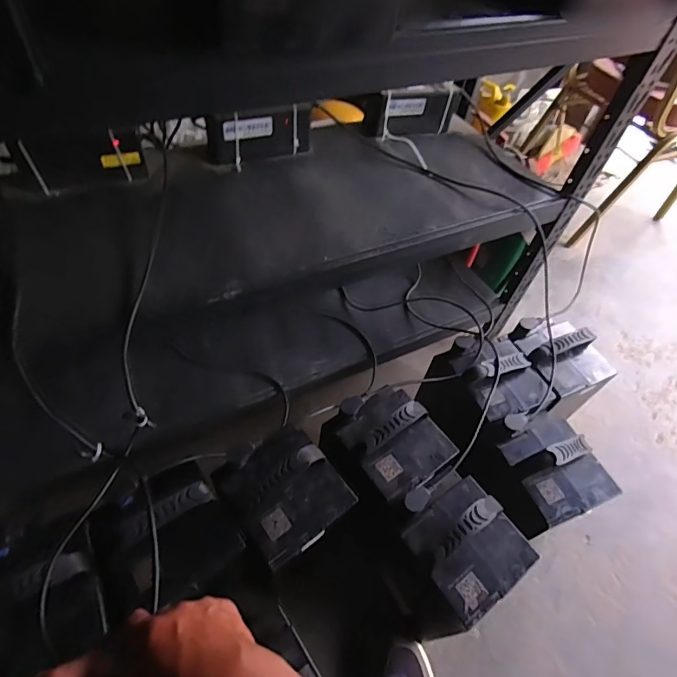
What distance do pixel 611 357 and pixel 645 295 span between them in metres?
0.348

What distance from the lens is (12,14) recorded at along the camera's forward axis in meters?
0.240

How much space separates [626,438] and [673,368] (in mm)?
320

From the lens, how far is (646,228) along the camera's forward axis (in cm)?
149.9

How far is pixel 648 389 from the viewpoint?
1.121 m

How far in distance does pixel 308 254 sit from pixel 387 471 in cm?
35.4

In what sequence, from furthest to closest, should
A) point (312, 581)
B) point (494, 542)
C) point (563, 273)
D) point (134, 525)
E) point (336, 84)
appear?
point (563, 273) → point (312, 581) → point (494, 542) → point (134, 525) → point (336, 84)

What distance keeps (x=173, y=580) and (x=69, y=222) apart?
51.9 cm

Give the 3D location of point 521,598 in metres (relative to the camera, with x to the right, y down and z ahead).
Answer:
(0.345, 0.491, 0.801)

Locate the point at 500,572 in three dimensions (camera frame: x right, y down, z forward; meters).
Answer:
(0.223, 0.322, 0.583)

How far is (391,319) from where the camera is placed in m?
0.952

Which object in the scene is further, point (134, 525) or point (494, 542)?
point (494, 542)

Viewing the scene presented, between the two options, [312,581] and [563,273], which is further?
[563,273]

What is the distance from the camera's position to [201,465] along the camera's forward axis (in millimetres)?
660

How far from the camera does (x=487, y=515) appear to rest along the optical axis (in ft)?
1.961

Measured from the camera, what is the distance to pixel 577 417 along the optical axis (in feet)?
3.512

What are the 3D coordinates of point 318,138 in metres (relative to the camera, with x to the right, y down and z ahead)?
(-0.038, -0.384, 0.816)

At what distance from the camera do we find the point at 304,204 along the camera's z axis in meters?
0.700

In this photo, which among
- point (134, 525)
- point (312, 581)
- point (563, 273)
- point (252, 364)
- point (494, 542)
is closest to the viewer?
point (134, 525)

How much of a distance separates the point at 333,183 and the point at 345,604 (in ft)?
2.359

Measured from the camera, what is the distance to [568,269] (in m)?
1.328

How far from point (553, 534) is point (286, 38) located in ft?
3.147

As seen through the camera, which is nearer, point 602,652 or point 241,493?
point 241,493
